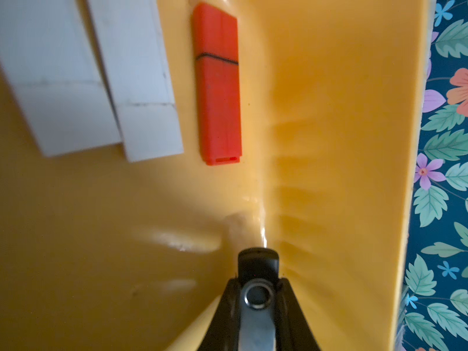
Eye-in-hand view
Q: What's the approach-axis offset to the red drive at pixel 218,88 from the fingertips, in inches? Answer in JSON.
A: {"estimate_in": 0.9}
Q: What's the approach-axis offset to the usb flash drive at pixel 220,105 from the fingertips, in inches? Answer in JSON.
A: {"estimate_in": 0.9}
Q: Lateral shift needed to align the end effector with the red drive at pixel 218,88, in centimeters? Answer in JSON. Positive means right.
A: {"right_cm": -1.8}
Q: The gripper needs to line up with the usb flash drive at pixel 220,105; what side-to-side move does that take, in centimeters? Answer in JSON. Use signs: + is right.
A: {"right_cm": -1.8}
